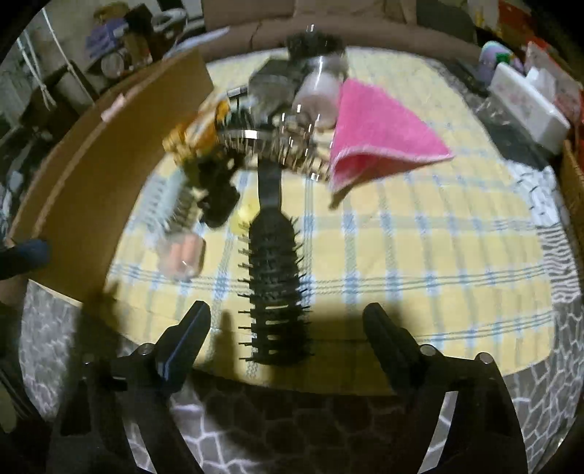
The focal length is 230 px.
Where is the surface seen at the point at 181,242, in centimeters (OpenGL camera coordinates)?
(-7.8, -0.1, -15.4)

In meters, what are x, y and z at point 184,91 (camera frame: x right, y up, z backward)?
(-0.140, 0.206, -0.234)

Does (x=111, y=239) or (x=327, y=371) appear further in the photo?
(x=111, y=239)

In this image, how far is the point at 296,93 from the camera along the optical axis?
0.631 ft

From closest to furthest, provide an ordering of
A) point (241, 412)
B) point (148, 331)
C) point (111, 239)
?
point (241, 412) < point (148, 331) < point (111, 239)

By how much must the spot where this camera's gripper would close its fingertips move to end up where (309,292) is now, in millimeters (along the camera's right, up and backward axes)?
(13, 5, -9)

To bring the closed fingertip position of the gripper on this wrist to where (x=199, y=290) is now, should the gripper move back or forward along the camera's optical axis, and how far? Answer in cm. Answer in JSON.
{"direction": "forward", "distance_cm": 2.0}

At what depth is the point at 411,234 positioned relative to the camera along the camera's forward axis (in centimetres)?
14.4

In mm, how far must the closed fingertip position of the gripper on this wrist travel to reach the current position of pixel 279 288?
11

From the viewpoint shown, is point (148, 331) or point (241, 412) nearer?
point (241, 412)

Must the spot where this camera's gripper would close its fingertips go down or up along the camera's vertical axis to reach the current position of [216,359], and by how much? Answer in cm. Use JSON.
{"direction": "down", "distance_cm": 4.0}

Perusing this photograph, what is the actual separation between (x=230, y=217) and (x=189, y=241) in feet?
0.128

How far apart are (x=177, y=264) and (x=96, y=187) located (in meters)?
0.113

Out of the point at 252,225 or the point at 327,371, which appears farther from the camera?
the point at 252,225

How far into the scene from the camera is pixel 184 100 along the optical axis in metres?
0.240

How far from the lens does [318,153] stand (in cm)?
19.2

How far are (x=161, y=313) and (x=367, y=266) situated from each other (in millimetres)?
151

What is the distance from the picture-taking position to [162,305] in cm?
14.7

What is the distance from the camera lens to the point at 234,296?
14.4cm

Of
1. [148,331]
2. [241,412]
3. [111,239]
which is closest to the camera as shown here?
[241,412]

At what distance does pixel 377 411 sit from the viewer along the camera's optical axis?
9.7 centimetres

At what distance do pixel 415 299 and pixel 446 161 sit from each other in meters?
0.145

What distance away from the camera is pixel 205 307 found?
104 millimetres

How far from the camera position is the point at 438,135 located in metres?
0.187

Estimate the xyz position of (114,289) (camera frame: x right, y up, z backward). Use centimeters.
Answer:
(-15.8, -4.4, -15.8)

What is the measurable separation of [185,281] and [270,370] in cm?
8.8

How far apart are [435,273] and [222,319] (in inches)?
5.80
